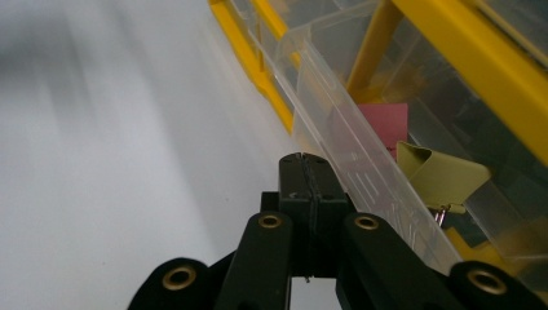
Question: farther from camera: the spot at 135,171 than the spot at 140,14?
Answer: No

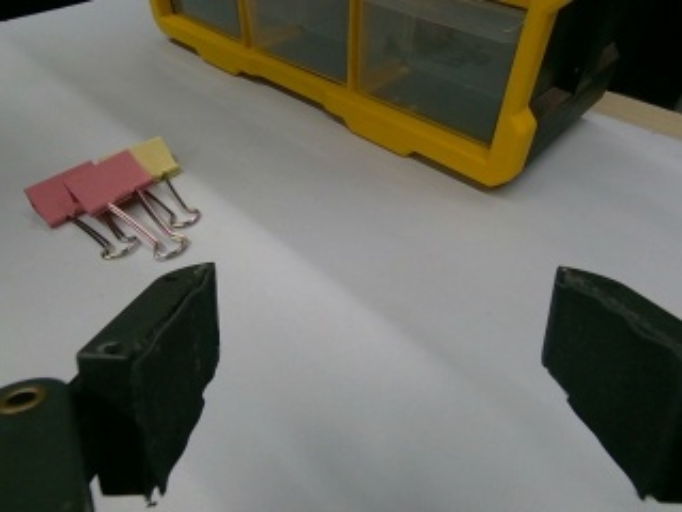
Question: farther from camera: the organiser at 397,118 than the clips at 103,190?
Answer: Yes

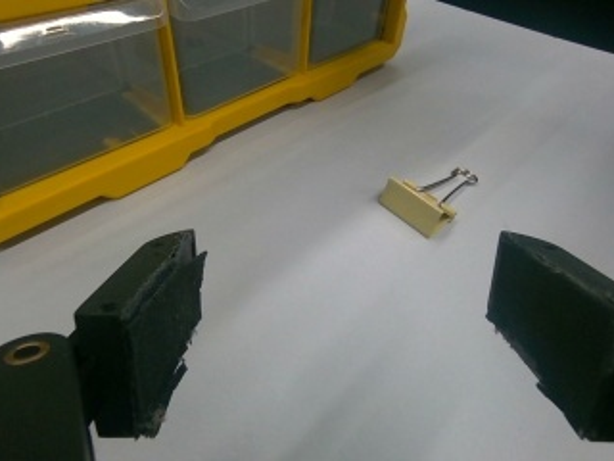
Question: farther from camera: the spot at 478,58 than the spot at 342,25?
Answer: Yes

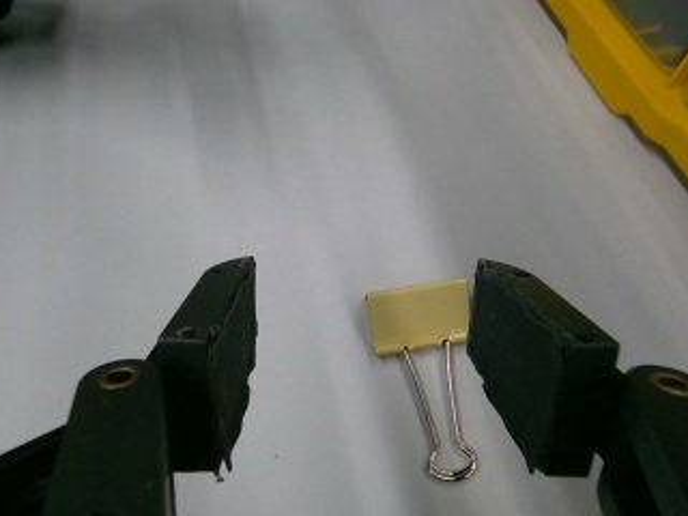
Question: farther from camera: the clip at 420,317 than the spot at 104,403?
Answer: Yes

